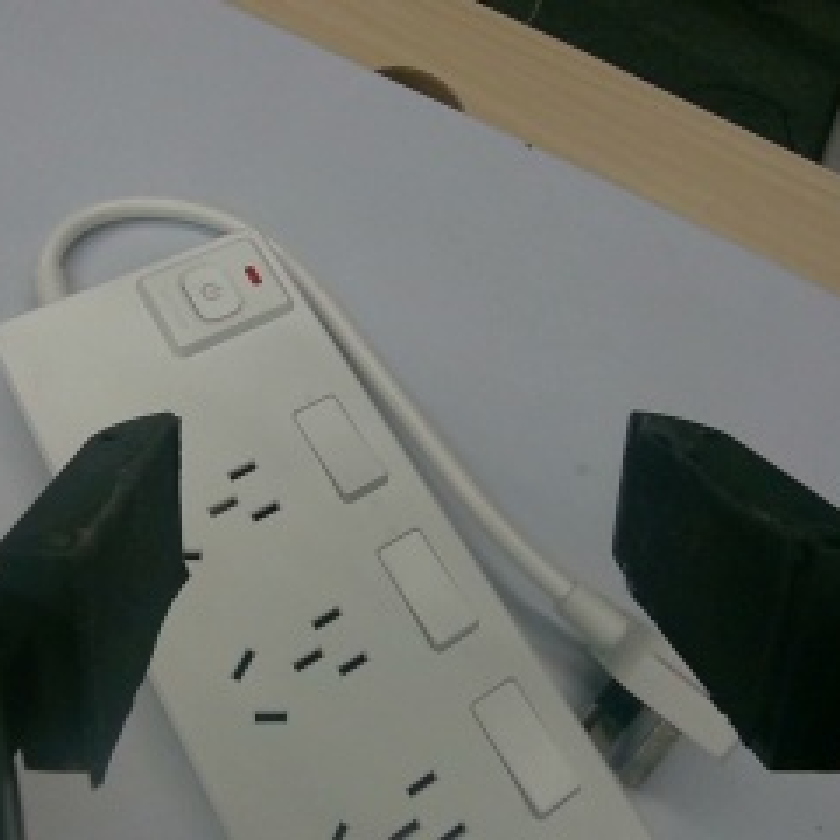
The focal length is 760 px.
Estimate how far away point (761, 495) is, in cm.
7.8
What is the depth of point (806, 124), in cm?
131.1
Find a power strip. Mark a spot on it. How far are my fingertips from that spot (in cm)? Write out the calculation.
Where the fingertips would meet: at (391, 463), depth ≈ 11.2 cm
Power strip: at (376, 722), depth ≈ 18.1 cm
Forward = object depth - fingertip depth = 18.1 - 11.2 = 6.9 cm
Right of the fingertips ≈ 0.2 cm
Down from the fingertips ≈ 6.6 cm
Distance = sqrt(forward^2 + right^2 + down^2) = sqrt(6.9^2 + 0.2^2 + 6.6^2) = 9.6 cm
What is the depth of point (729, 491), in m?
0.08
